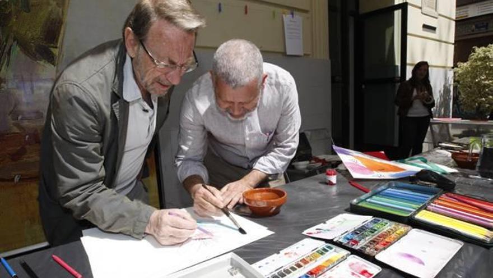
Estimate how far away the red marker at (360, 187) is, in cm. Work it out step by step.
Edge pixels: (348, 181), (369, 192)
Physical size parallel to the image plane ~ 9.6 cm
Apparent size = sqrt((369 - 348)**2 + (192 - 181)**2) = 24 px
Focal length ~ 310 px
Depth = focal length * physical size / apparent size = 310 * 9.6 / 24 = 124.0 cm
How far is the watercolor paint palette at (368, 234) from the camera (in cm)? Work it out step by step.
Edge pixels: (333, 240), (411, 228)
Physical size parallel to the image plane ~ 20.2 cm
Apparent size = sqrt((411 - 333)**2 + (240 - 228)**2) = 79 px
Depth = focal length * physical size / apparent size = 310 * 20.2 / 79 = 79.3 cm
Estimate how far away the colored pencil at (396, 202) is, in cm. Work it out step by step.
Edge pixels: (371, 199), (420, 206)
Physical size parallel to the image plane ~ 16.2 cm
Apparent size = sqrt((420 - 371)**2 + (206 - 199)**2) = 49 px
Depth = focal length * physical size / apparent size = 310 * 16.2 / 49 = 102.5 cm
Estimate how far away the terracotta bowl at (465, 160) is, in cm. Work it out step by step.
Edge pixels: (451, 156), (478, 159)
Physical size parallel to the image plane ~ 13.9 cm
Apparent size = sqrt((478 - 451)**2 + (159 - 156)**2) = 27 px
Depth = focal length * physical size / apparent size = 310 * 13.9 / 27 = 159.6 cm
